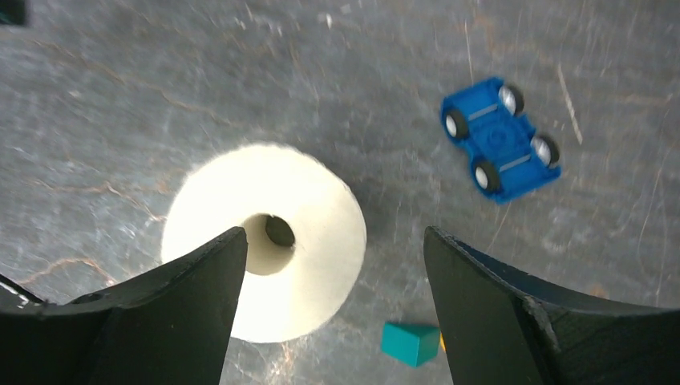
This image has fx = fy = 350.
**Question:** From the camera's view, which side of the blue toy car should you push, left or right, to slide it away from the bare white roll?
**Answer:** left

**Question:** Which direction word would guide someone correctly about where the blue toy car is relative to the bare white roll, left or right?
**Answer:** right

